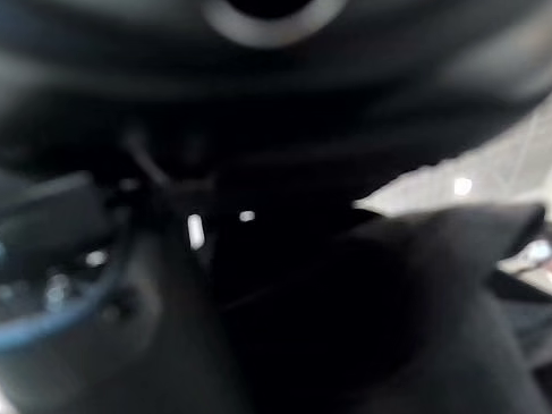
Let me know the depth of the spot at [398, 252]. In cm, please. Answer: 11.6
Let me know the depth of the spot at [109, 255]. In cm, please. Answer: 6.6
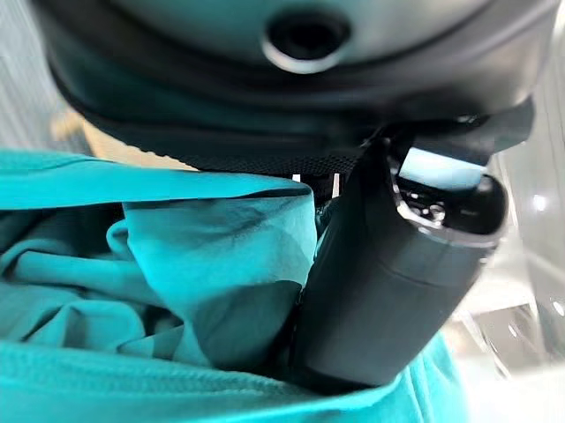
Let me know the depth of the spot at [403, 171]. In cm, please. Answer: 6.1
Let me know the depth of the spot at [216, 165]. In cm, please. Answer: 8.2
